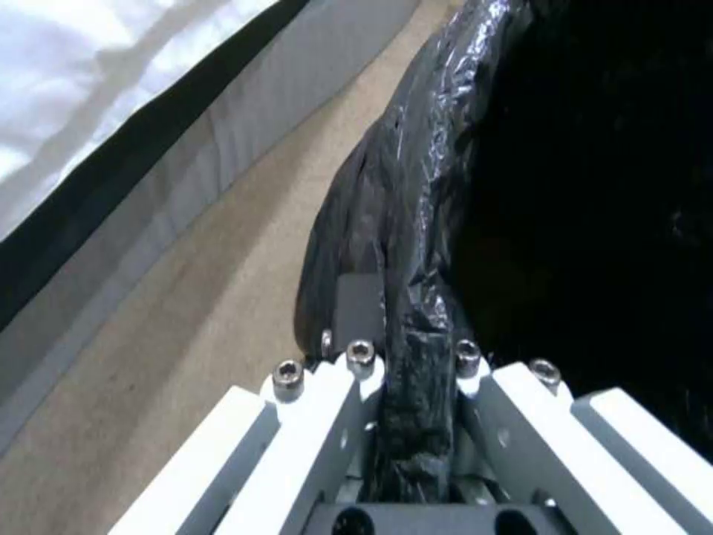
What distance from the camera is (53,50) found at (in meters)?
0.24

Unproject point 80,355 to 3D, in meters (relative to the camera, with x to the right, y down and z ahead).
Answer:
(-0.388, 0.093, 0.505)

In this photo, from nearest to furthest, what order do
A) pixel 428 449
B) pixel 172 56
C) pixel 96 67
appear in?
1. pixel 428 449
2. pixel 96 67
3. pixel 172 56

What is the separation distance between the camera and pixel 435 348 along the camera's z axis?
9.2 cm

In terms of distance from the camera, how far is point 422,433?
0.297 feet

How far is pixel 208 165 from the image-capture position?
59.9 cm

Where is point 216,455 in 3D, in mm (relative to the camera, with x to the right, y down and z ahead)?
(-27, 27, 69)

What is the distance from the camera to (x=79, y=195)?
1.065 ft

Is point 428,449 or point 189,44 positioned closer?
point 428,449

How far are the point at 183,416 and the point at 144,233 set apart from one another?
21.4 centimetres

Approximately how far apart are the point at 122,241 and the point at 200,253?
4.69 inches

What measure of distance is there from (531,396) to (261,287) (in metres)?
0.54

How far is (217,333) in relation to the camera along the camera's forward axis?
0.54 metres

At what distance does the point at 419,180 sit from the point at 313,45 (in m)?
0.68

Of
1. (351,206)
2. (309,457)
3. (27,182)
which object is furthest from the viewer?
(27,182)

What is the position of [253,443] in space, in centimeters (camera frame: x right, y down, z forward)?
(-2.2, 2.8, 7.7)

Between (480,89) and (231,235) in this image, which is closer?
(480,89)

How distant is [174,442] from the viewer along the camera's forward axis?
46.5 cm

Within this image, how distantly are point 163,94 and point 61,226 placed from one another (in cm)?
13.2

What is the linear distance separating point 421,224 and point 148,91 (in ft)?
1.06

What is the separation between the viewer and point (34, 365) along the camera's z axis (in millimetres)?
447

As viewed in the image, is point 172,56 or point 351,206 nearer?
point 351,206

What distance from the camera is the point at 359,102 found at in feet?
2.78
